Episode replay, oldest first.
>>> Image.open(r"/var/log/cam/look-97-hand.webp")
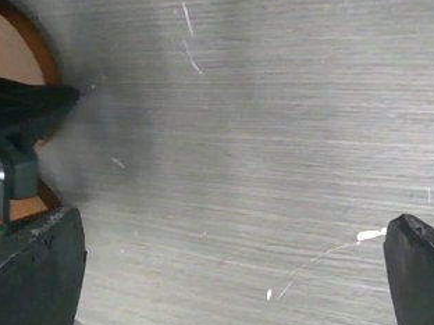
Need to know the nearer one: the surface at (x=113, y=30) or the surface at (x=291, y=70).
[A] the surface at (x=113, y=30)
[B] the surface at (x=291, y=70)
B

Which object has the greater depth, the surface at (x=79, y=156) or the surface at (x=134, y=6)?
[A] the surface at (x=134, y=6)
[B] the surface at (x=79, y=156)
B

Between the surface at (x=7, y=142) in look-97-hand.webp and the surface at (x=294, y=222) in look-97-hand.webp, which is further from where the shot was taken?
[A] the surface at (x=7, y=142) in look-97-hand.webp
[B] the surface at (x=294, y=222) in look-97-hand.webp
B

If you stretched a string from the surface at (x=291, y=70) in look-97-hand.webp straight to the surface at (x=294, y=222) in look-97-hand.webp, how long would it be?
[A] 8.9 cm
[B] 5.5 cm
A

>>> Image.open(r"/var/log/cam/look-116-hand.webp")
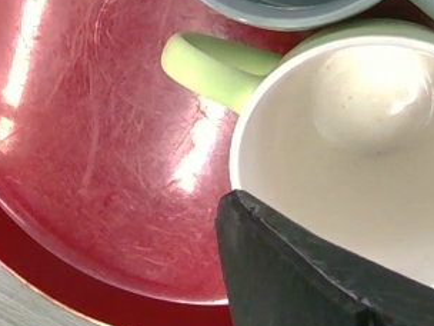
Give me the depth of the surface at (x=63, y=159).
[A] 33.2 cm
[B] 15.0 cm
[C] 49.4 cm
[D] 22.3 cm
A

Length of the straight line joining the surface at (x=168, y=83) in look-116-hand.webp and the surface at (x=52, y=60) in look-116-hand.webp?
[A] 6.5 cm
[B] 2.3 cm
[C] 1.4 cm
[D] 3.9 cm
A

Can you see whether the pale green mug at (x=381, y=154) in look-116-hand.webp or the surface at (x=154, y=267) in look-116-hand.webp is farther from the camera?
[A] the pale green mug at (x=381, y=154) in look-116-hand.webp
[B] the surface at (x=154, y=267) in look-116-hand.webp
B

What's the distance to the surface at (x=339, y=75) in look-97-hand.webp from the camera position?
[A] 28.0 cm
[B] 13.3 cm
A

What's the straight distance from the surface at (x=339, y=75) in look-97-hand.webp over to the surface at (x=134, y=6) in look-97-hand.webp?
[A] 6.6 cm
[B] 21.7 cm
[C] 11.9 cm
C

